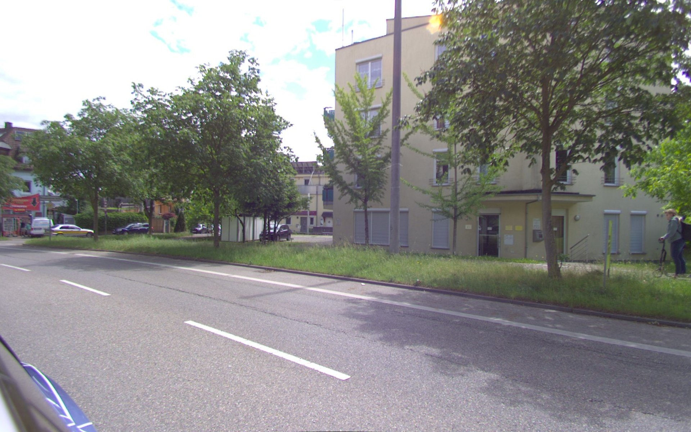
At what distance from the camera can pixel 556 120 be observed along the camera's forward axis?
27.0 feet

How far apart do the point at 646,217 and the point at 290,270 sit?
1824cm

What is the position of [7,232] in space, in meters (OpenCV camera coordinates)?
(-35.70, 1.81, 38.54)

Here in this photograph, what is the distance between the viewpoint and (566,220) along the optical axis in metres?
17.3

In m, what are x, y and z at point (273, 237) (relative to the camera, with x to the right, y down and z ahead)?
(-5.49, 1.77, 29.53)

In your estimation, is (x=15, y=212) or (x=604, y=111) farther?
(x=15, y=212)

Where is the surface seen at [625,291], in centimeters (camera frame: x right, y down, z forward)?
(529, 138, 665)

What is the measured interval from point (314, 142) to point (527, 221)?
1068cm

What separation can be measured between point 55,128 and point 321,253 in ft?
61.1

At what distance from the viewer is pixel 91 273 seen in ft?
33.5

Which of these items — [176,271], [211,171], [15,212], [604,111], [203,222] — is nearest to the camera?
[604,111]

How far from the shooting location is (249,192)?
706 inches

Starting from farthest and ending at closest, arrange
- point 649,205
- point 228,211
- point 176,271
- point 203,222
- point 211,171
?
point 203,222 > point 228,211 > point 649,205 > point 211,171 > point 176,271

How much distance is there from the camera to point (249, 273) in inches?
434

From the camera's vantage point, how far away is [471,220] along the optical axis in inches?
712

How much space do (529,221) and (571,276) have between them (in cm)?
997

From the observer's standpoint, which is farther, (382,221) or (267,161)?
(382,221)

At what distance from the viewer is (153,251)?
16.8 meters

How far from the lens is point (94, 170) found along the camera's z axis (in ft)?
68.7

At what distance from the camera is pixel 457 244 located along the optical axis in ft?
60.6

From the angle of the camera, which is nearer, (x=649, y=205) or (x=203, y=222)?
(x=649, y=205)

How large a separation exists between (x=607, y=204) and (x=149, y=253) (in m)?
22.0

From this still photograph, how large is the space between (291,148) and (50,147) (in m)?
14.1
